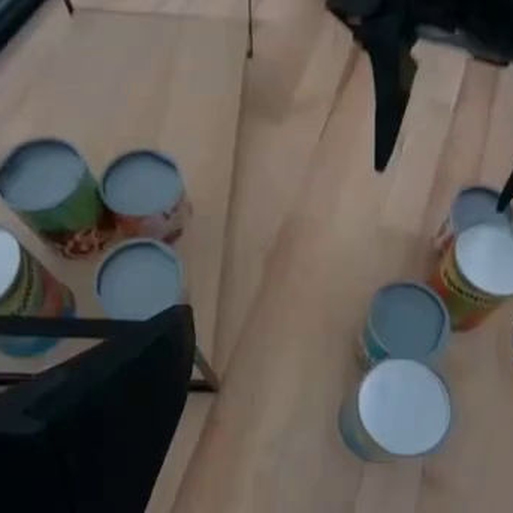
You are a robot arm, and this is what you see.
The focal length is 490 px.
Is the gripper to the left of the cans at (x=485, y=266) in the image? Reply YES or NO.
YES
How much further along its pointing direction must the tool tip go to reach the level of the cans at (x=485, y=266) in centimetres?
26.3 centimeters
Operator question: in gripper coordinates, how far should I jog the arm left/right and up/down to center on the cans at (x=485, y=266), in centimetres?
right: 12.0 centimeters / down: 9.1 centimeters
